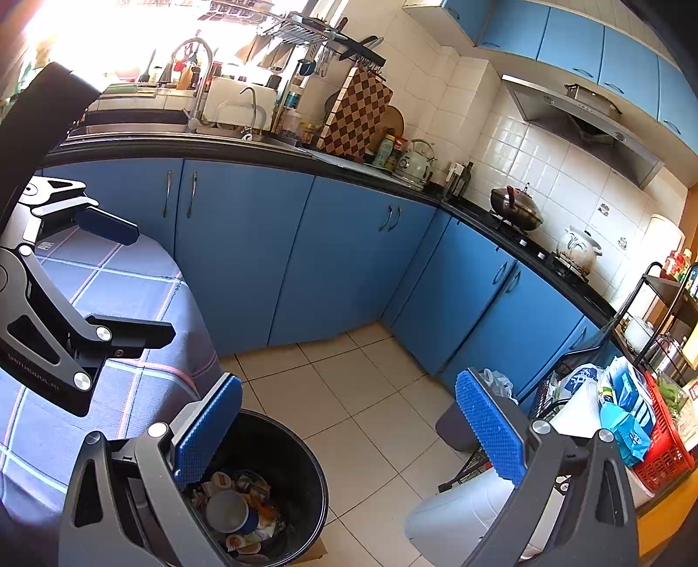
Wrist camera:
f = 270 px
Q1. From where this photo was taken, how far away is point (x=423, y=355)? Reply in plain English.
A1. The distance between the lens and point (x=423, y=355) is 51.1 in.

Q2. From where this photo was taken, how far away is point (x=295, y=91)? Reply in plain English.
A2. The distance between the lens and point (x=295, y=91) is 35.3 in.

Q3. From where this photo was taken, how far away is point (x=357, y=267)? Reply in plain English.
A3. The distance between the lens and point (x=357, y=267) is 41.5 in.

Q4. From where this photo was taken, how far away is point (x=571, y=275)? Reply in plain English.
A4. The distance between the lens and point (x=571, y=275) is 36.4 in.

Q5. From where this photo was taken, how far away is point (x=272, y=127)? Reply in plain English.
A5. The distance between the lens and point (x=272, y=127) is 35.7 in.

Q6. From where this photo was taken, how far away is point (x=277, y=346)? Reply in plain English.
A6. The distance between the lens and point (x=277, y=346) is 43.6 in.

